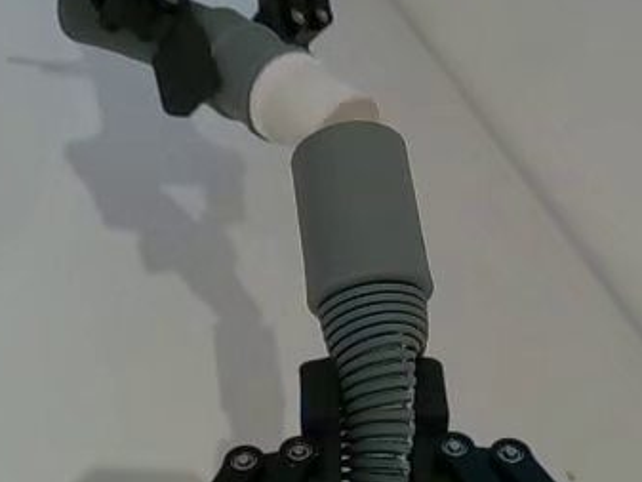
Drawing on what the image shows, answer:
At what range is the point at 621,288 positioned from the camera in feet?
1.676

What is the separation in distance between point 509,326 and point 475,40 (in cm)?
31.6

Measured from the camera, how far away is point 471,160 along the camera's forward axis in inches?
21.89

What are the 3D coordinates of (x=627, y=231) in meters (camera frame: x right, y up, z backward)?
(0.219, 0.007, -0.528)

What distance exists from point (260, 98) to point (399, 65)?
453 mm

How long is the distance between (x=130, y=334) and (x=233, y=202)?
10.7cm

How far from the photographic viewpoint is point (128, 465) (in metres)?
0.282

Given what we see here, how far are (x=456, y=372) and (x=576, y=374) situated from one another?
0.086 m

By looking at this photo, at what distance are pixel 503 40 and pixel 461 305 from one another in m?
0.292

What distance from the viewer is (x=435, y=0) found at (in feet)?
2.299

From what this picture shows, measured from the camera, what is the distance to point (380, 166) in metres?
0.177

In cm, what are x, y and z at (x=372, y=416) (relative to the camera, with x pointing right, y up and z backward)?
(1.1, -3.6, -15.3)

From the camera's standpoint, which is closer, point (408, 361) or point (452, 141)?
point (408, 361)

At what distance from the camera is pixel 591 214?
551mm

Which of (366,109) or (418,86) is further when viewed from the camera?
(418,86)

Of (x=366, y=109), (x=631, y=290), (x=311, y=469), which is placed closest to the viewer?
(x=311, y=469)

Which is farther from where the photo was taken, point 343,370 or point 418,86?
point 418,86

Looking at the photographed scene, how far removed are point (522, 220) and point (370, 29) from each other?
0.789ft

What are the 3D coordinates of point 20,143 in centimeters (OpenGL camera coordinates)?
(-14.9, 4.8, -37.7)

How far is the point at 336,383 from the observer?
158 millimetres

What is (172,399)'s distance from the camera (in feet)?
1.012

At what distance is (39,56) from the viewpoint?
42.7cm

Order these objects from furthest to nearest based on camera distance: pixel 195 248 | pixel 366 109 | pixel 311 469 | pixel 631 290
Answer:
pixel 631 290 → pixel 195 248 → pixel 366 109 → pixel 311 469
